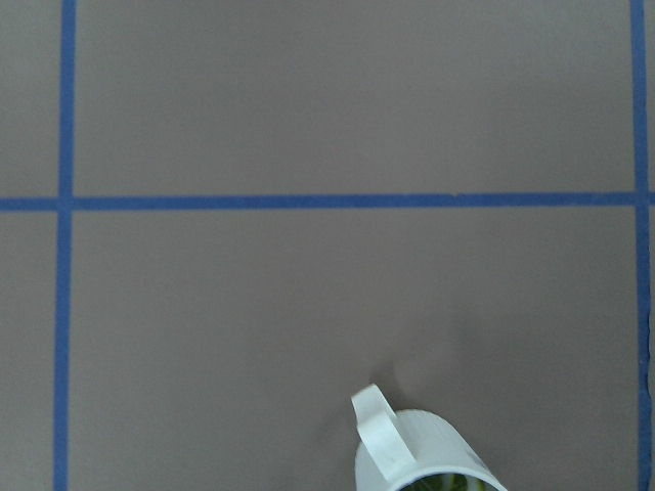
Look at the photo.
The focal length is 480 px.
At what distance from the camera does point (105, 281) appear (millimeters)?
326 mm
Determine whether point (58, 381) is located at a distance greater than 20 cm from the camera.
Yes
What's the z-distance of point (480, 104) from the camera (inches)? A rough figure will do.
13 in
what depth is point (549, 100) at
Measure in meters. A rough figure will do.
0.33 m
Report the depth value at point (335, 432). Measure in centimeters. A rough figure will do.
33 cm
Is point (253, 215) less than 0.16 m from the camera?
No
